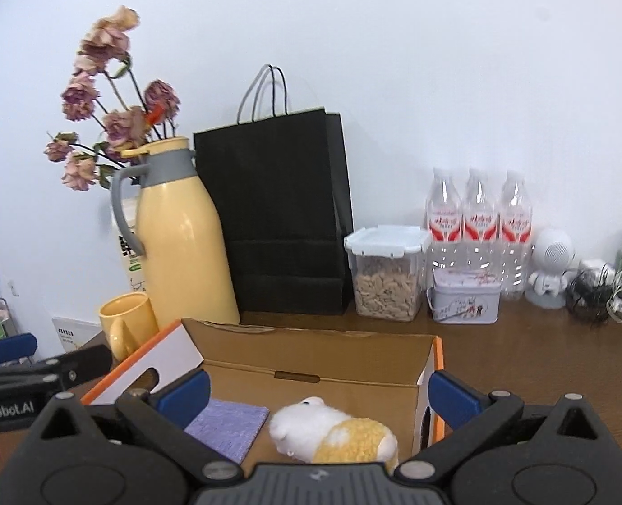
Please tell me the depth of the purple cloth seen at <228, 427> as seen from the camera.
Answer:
About 12.0in
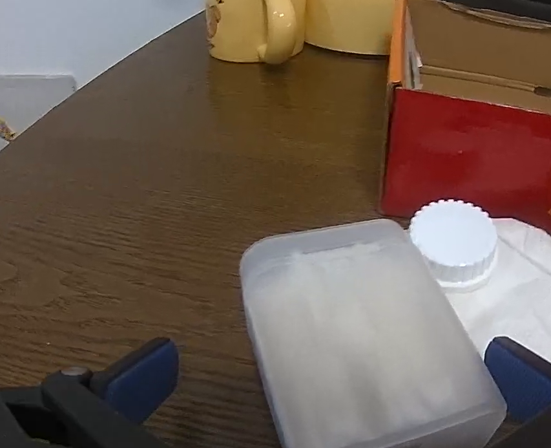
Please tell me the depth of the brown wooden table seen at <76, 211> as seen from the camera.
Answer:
About 10.0in
